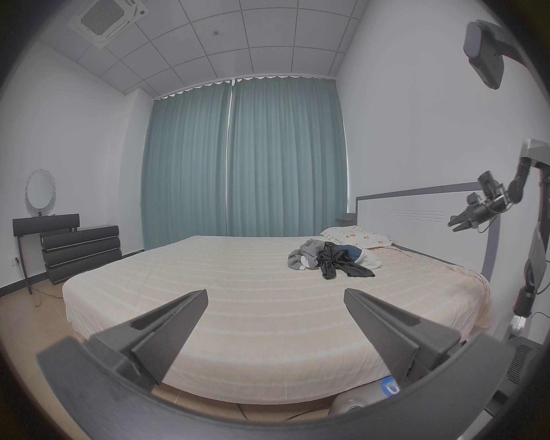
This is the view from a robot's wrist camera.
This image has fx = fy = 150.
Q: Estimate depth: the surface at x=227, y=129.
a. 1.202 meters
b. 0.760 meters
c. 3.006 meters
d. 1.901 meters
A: d. 1.901 meters
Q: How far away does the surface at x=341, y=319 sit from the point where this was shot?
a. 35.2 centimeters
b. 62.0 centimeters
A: a. 35.2 centimeters
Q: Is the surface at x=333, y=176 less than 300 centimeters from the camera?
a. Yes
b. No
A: a. Yes
